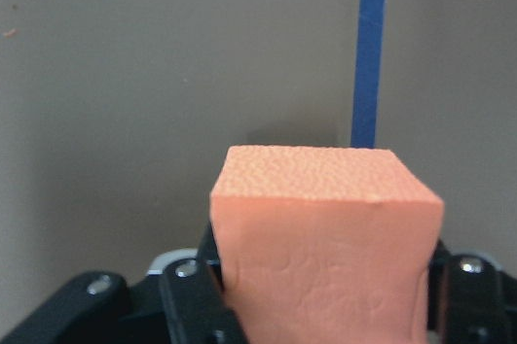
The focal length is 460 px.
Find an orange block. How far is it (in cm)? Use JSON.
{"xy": [326, 231], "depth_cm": 11.6}
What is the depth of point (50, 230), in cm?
18.5
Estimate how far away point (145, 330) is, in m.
0.098
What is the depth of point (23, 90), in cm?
17.7
